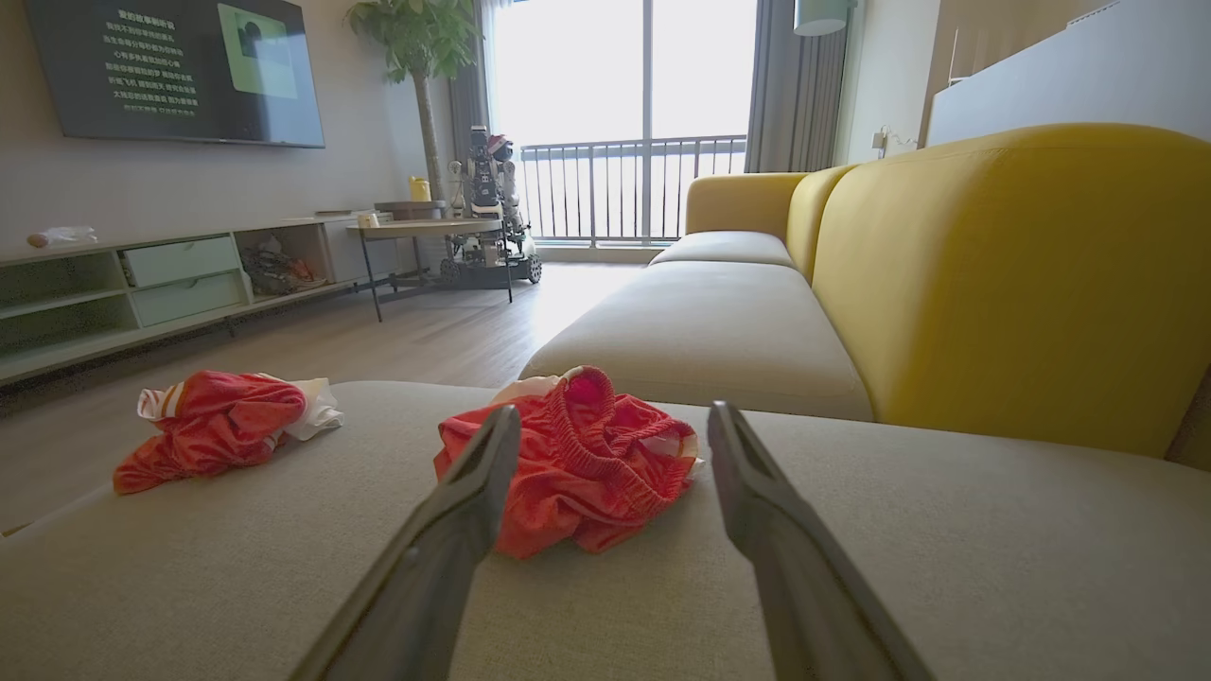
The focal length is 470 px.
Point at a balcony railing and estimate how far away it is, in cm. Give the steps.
Pixel: (599, 187)
Opposite edges: (631, 141), (636, 243)
Size in the image = sqrt((636 - 631)^2 + (243 - 141)^2) = 102 px
True size: about 84.7 cm
Depth = focal length * true size / size in the image = 470 * 84.7 / 102 = 390.3 cm
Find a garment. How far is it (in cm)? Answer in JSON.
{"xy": [607, 460], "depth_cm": 29.3}
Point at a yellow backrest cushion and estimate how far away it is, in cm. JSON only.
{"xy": [1010, 285], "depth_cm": 52.3}
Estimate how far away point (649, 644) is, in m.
0.251
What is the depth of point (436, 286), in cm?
316.4
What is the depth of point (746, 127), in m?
3.638
